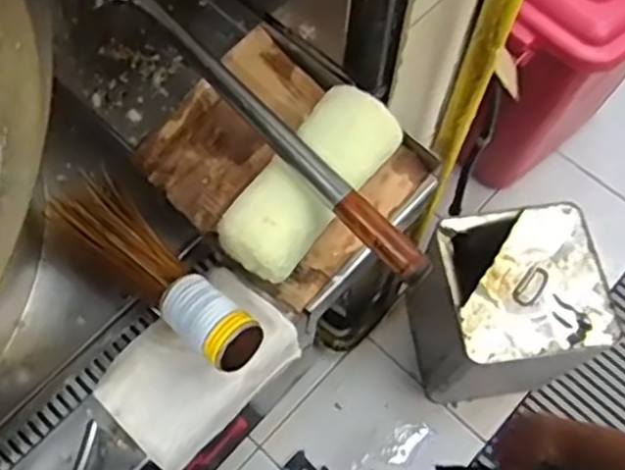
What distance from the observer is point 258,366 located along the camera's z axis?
2.117ft

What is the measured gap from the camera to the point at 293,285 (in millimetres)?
639

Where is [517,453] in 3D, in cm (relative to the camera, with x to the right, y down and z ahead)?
(19.9, 21.3, 72.7)

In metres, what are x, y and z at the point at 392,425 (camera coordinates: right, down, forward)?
(0.148, 0.358, 1.386)

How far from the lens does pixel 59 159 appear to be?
76.2cm

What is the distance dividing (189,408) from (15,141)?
261 mm

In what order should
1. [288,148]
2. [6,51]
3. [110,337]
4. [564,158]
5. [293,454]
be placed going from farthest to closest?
[564,158]
[293,454]
[110,337]
[288,148]
[6,51]

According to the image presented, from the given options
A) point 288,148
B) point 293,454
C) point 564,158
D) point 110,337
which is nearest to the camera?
point 288,148

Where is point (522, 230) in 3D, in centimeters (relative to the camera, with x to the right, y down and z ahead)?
(33.2, -0.8, 116.9)

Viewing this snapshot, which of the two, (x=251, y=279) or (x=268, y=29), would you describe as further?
(x=268, y=29)

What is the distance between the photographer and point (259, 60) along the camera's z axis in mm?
713

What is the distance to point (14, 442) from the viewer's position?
64.5 centimetres

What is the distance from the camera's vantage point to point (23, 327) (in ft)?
2.26

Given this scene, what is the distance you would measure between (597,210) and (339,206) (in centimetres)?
115.2

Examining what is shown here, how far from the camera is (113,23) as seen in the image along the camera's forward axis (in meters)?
0.75

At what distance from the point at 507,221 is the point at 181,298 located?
0.71m

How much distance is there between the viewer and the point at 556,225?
45.99 inches

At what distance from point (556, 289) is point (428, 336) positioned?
1.144ft

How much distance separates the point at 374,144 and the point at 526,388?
0.91 meters

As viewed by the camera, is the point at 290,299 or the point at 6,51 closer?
the point at 6,51

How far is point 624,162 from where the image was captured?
1597 millimetres

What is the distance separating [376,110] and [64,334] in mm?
365

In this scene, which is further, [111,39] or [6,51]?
[111,39]
